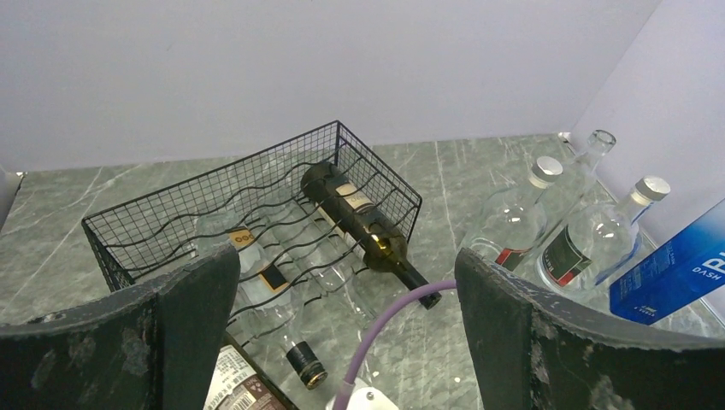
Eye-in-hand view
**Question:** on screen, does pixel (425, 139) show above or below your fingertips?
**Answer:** above

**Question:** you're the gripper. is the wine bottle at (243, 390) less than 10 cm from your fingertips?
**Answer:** no

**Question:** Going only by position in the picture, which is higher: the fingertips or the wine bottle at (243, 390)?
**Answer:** the fingertips

